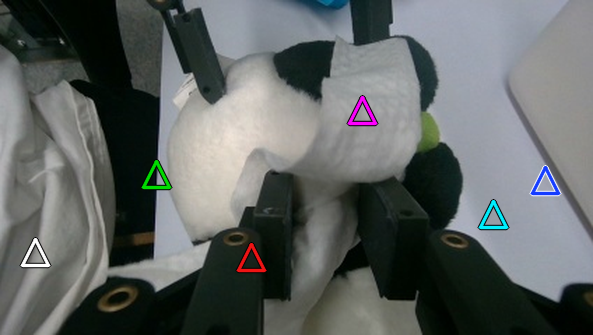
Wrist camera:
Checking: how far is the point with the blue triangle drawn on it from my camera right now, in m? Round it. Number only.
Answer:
0.26
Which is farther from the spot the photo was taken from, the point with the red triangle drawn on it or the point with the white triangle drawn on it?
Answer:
point with the white triangle drawn on it
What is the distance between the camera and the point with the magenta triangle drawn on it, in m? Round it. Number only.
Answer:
0.08
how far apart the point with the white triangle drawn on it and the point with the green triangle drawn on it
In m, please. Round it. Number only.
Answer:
0.13
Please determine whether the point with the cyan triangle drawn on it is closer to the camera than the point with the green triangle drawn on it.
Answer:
Yes
